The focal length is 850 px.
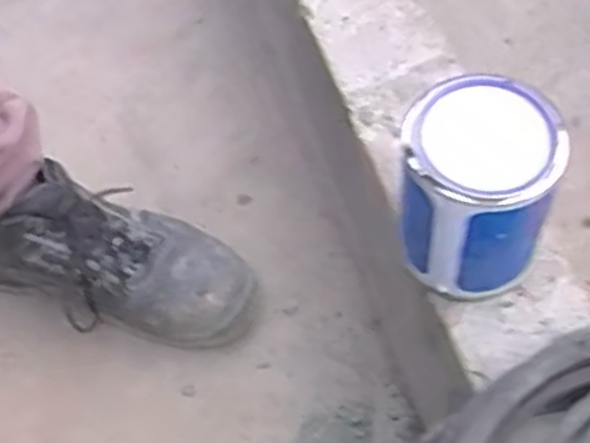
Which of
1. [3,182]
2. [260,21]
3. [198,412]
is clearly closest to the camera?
[3,182]

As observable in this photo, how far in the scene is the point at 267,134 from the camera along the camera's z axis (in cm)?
92.4

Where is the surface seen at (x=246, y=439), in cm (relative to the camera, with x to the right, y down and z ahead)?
(-4.2, 19.3, 75.9)

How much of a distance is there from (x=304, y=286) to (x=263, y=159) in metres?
0.161

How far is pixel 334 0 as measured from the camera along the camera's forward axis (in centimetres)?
75.9

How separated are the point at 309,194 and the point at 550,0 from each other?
1.256 ft

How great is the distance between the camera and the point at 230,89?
0.977m

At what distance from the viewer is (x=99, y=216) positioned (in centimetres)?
76.0

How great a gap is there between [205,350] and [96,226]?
154mm

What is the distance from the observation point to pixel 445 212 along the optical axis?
1.657ft

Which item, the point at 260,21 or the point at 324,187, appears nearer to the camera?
the point at 324,187

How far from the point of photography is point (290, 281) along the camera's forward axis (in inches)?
33.10

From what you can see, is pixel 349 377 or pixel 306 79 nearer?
pixel 349 377

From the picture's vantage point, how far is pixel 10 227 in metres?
0.745

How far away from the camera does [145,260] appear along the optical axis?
785 millimetres

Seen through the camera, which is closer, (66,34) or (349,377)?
(349,377)

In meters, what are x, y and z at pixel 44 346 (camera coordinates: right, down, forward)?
(-0.234, 0.118, 0.831)

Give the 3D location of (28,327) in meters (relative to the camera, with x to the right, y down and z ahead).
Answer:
(-0.254, 0.102, 0.848)

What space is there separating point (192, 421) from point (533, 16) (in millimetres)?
595

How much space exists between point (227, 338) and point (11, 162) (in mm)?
256

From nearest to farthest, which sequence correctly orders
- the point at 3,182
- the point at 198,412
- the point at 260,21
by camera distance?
the point at 3,182 → the point at 198,412 → the point at 260,21

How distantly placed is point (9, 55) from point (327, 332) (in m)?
0.513

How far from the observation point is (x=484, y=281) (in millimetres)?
565
